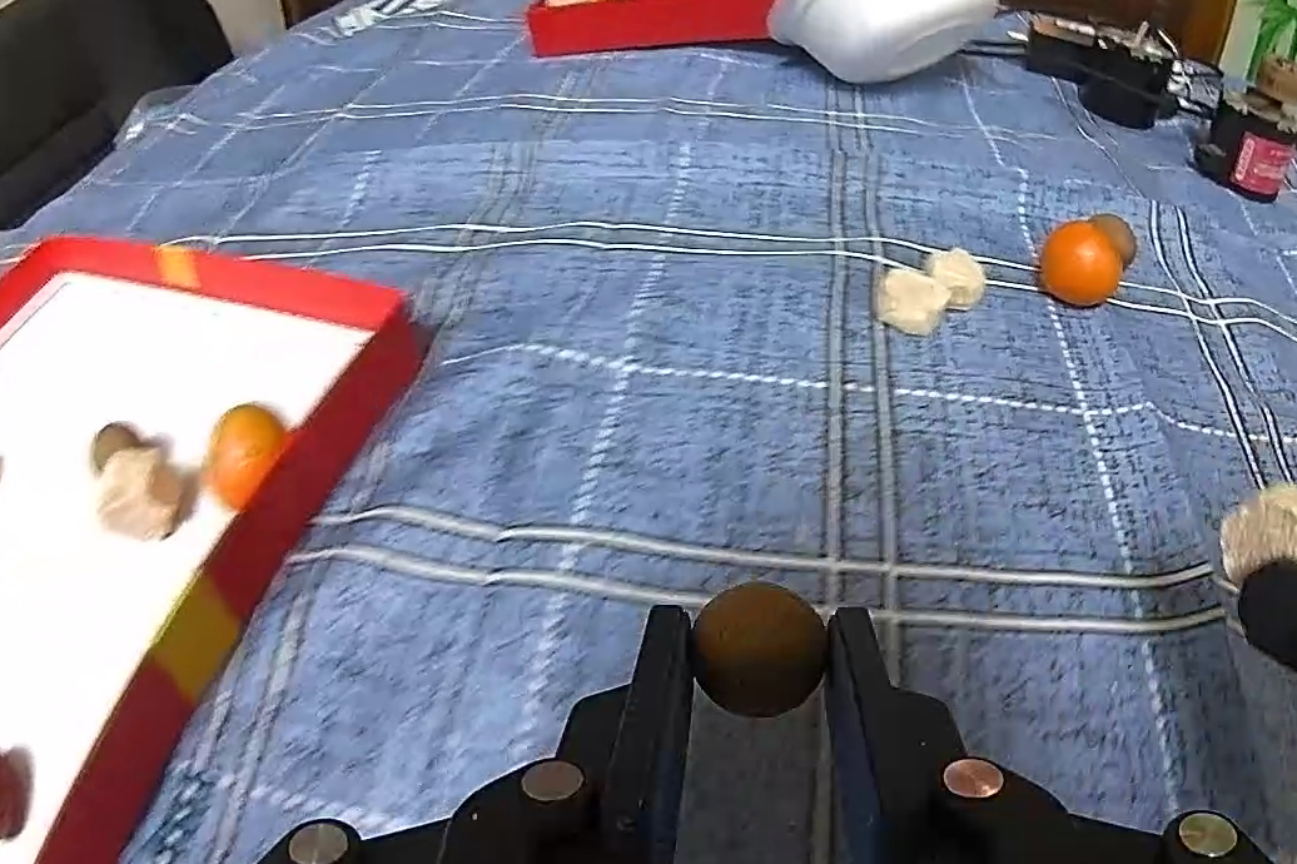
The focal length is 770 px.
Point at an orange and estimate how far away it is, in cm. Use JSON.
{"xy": [1082, 268], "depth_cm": 27.0}
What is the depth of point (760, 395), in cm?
24.2
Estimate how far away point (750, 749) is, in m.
0.17
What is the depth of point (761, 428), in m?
0.23
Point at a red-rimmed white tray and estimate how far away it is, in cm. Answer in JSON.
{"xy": [122, 641], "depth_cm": 16.2}
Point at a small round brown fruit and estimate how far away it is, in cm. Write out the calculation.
Location: (754, 641)
Opposite edges: (691, 649), (826, 649)
Size in pixels = 826 - 691 = 135 px
Real size: about 2.0 cm
Distance from the camera = focal length * real size / size in pixels = 770 * 2.0 / 135 = 11.4 cm
